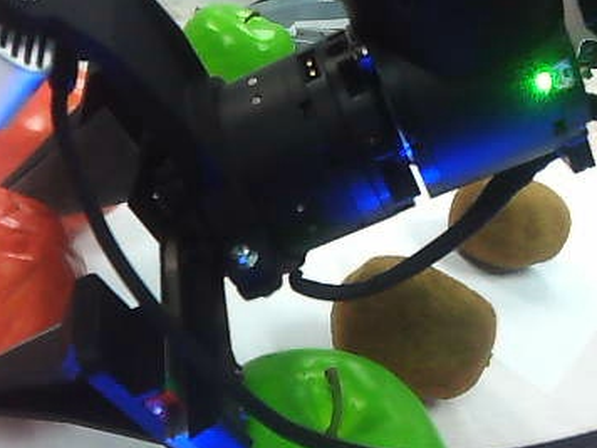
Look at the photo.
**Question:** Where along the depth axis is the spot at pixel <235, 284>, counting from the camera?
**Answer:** The camera is 0.225 meters from the spot at pixel <235, 284>.

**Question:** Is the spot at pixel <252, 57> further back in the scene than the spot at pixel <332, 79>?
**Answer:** yep

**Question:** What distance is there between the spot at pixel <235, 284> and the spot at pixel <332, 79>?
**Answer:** roughly 0.066 meters

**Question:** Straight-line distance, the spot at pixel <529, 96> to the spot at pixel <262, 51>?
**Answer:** Approximately 0.300 meters.

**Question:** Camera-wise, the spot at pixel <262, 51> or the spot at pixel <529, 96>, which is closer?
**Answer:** The spot at pixel <529, 96> is in front.

